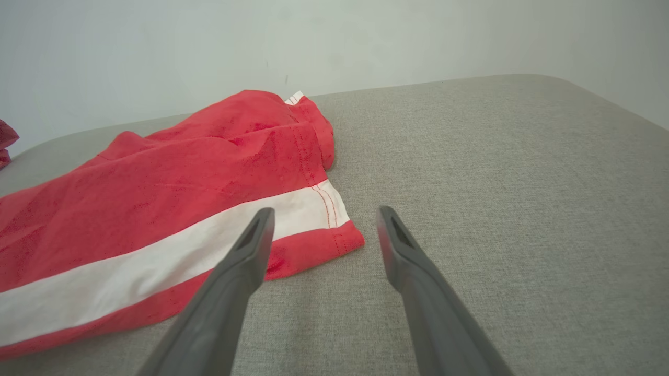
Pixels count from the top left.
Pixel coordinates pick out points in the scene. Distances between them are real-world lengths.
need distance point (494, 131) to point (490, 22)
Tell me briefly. My estimate is 39.4 cm.
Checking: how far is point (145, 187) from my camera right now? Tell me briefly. The camera is 18.1 cm from point (145, 187).
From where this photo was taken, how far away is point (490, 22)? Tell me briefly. Looks like 48.2 cm.
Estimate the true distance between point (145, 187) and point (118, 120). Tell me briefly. I get 65.6 cm.
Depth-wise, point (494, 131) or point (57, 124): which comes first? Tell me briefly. Looks like point (494, 131).
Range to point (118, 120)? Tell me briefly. Depth: 63.9 cm.
